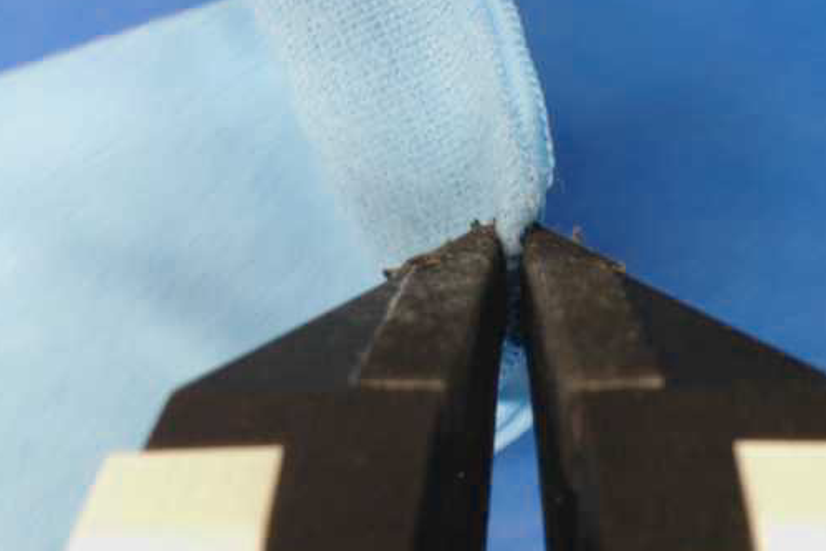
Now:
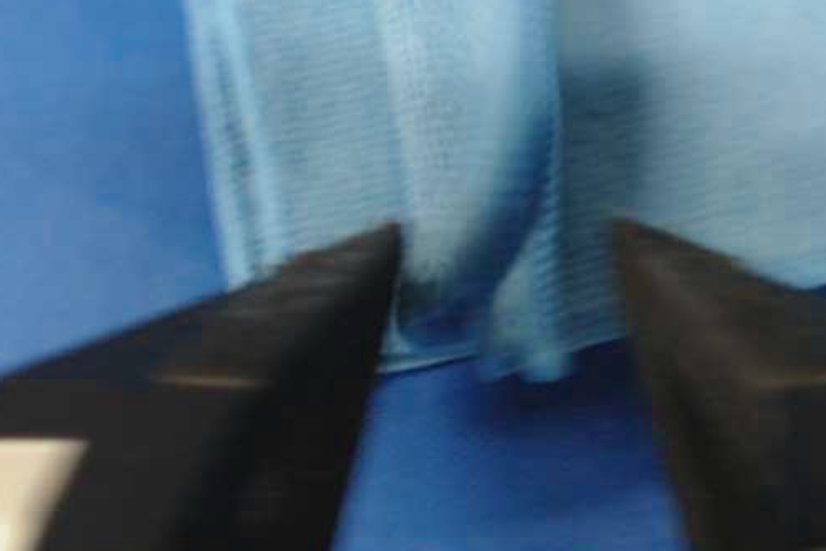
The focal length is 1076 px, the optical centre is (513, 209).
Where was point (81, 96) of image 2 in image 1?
out of view
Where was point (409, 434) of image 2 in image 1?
out of view
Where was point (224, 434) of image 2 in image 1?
on the gripper
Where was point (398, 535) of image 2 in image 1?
out of view
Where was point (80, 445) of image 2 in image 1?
on the gripper
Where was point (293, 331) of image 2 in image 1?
on the gripper
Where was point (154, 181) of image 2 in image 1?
out of view
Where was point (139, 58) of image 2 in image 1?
out of view
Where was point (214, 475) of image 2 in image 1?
on the gripper
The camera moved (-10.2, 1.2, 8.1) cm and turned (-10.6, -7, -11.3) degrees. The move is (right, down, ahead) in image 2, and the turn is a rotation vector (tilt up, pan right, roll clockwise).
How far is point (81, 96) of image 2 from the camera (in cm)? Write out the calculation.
Match in image 1: out of view, so can't triangulate
Estimated depth ~ 21.0 cm
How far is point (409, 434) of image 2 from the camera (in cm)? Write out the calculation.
Match in image 1: out of view, so can't triangulate
Estimated depth ~ 19.7 cm
